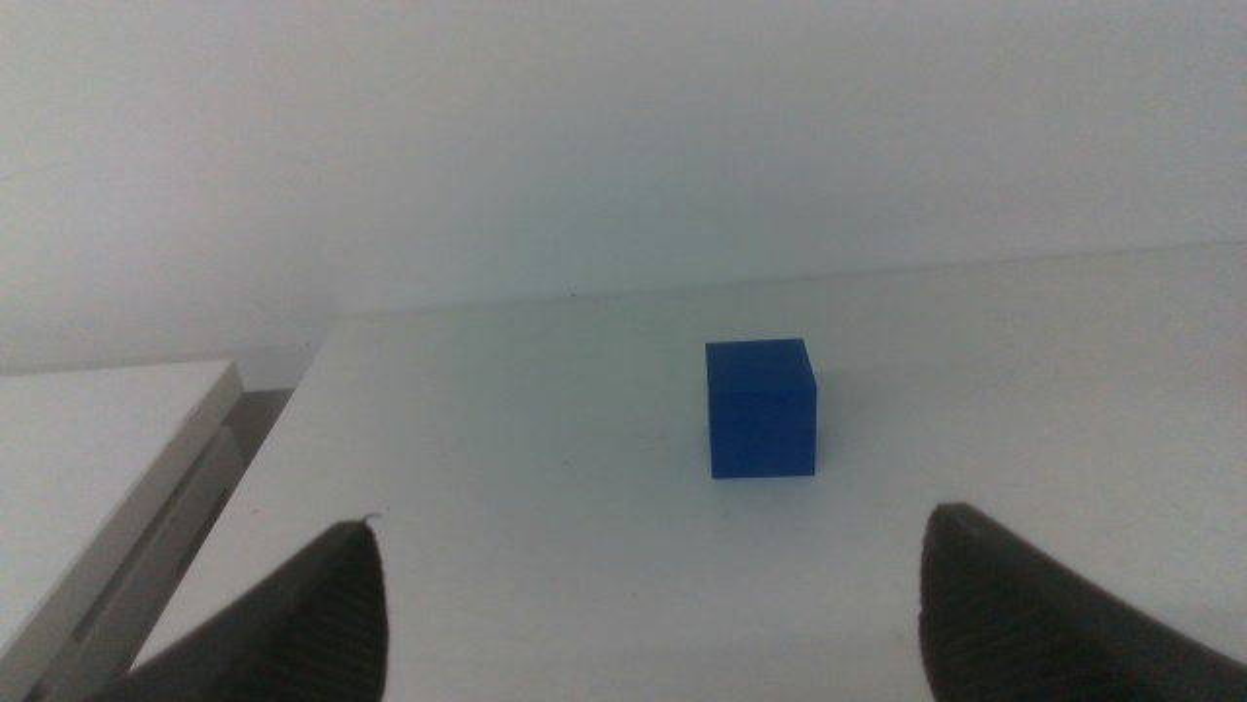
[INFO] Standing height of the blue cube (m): 0.05
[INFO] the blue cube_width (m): 0.05
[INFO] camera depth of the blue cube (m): 0.40
